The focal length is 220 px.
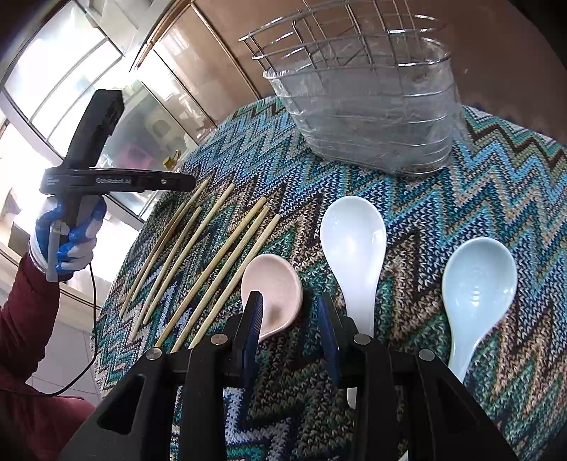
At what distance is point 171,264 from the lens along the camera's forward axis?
0.22 meters

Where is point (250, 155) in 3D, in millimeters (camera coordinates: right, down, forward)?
(-48, -107, 254)

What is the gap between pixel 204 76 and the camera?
1.147 ft

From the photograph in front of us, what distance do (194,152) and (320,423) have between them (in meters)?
0.39

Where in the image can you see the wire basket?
(368, 106)

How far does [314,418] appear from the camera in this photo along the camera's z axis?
10.0 centimetres

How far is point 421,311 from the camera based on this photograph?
0.10m

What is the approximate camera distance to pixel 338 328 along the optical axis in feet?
0.28

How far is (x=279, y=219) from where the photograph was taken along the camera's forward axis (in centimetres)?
18.3

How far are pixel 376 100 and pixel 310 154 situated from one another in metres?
0.12

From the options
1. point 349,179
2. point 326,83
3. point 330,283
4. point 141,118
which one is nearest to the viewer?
point 326,83

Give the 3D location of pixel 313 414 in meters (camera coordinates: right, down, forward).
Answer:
(0.015, 0.104, 0.101)

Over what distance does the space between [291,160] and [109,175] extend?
0.18 metres

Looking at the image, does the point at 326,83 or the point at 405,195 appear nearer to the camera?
the point at 326,83

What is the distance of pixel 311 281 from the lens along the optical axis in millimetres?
144

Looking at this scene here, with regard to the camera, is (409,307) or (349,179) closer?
(409,307)

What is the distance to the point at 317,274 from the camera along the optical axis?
145 millimetres

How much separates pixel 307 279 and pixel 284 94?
5.16 inches
